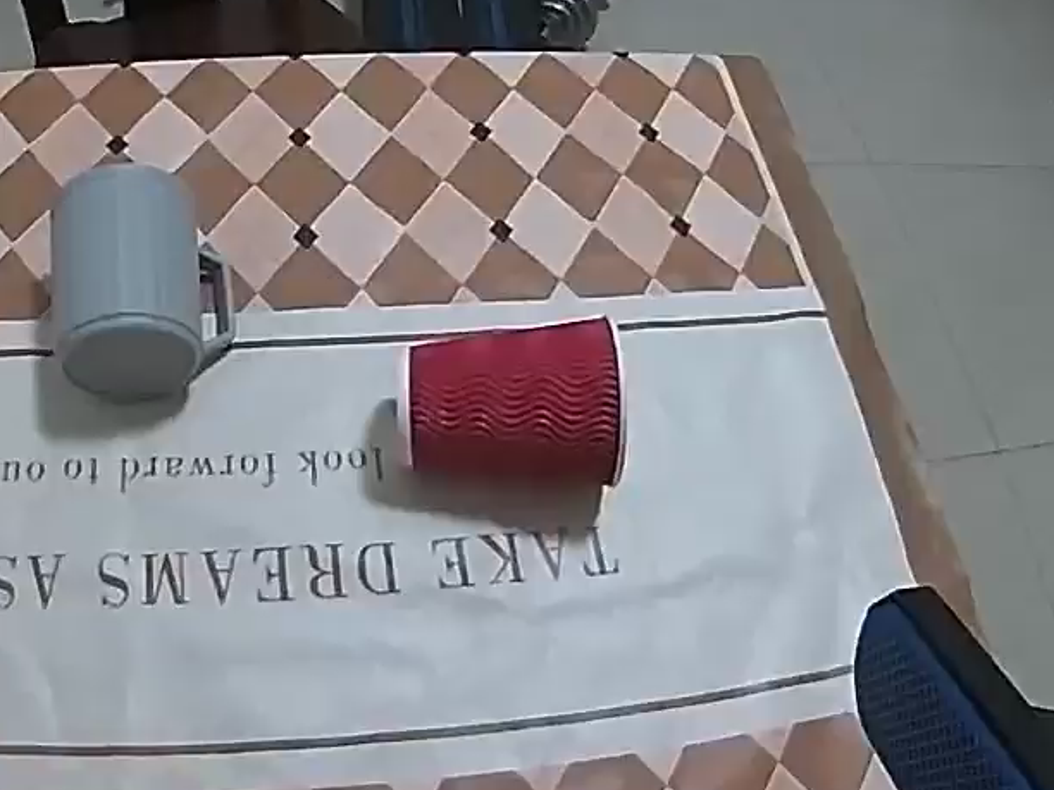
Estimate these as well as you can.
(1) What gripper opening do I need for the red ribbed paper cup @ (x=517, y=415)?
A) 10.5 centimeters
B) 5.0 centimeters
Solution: A
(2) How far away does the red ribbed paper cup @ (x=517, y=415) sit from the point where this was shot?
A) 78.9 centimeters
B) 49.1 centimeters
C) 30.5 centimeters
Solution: B
